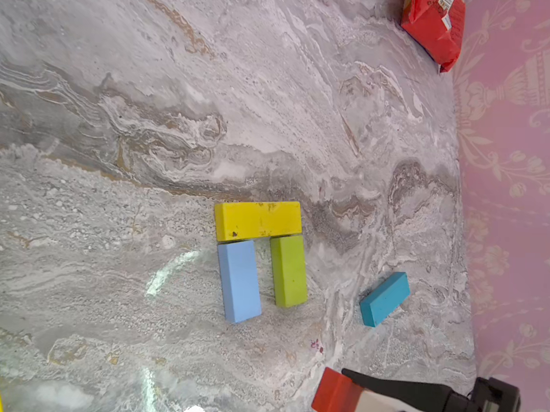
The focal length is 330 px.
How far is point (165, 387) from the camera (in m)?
0.245
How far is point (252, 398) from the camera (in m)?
0.292
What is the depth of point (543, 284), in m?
0.560
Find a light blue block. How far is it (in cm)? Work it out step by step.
Pixel: (237, 254)
Endpoints: (235, 242), (244, 320)
Apparent span = √((244 − 235)² + (320 − 242)²) = 79 px
Real span ≈ 6.0 cm
Depth = focal length × real span / apparent span = 330 × 6.0 / 79 = 25.1 cm
